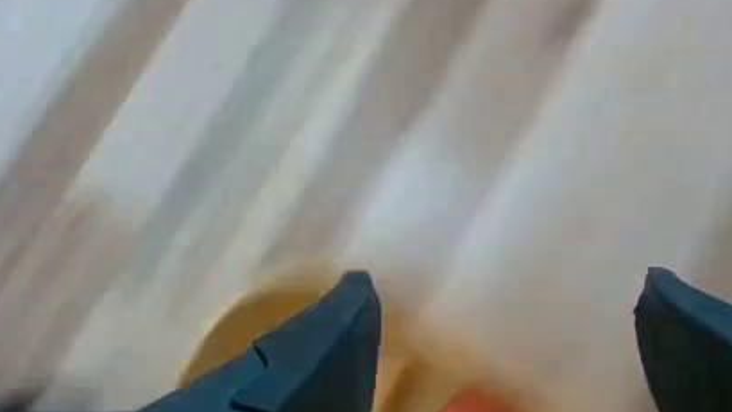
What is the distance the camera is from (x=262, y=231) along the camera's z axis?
268 millimetres

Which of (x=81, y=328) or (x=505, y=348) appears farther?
(x=81, y=328)

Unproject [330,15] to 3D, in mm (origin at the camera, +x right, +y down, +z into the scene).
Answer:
(-16, -89, 274)

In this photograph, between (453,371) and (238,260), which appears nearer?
(453,371)

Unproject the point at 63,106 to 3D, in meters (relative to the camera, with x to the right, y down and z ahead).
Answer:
(-0.145, -0.048, 0.303)

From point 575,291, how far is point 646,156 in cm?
6.4

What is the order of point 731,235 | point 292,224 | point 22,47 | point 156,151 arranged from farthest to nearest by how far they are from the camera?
point 22,47, point 156,151, point 292,224, point 731,235

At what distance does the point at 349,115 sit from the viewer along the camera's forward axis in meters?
0.265

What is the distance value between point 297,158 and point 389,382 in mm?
106

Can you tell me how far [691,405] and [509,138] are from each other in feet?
0.581

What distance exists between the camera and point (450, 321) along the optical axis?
0.796ft

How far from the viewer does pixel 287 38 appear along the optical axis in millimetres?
278

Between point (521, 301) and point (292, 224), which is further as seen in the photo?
point (292, 224)

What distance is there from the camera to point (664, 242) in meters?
0.224

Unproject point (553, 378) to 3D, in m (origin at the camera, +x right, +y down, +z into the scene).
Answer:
(0.077, 0.071, 0.229)

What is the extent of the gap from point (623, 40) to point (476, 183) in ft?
0.295

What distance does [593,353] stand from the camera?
226mm

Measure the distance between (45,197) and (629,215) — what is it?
269 millimetres

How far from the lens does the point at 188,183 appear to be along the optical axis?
0.921ft

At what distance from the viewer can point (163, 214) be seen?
0.926 feet

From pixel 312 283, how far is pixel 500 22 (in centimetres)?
14.3

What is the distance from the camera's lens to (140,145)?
29.0 cm

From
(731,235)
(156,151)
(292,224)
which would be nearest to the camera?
(731,235)
